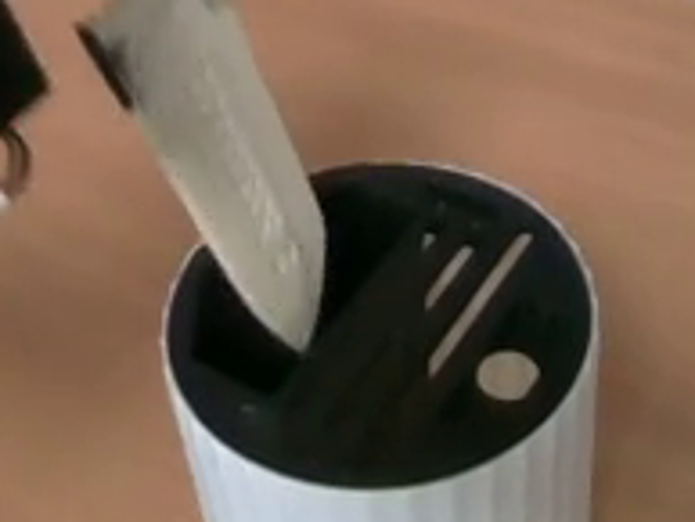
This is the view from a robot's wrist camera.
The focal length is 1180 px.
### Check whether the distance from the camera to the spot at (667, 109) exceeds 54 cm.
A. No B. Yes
B

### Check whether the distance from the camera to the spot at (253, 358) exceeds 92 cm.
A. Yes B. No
B

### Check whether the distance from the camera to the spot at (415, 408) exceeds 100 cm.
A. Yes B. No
B

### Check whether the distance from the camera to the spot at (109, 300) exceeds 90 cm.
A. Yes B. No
B

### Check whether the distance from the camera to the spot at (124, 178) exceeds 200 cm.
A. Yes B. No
B

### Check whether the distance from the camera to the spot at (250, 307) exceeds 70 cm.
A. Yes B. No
B

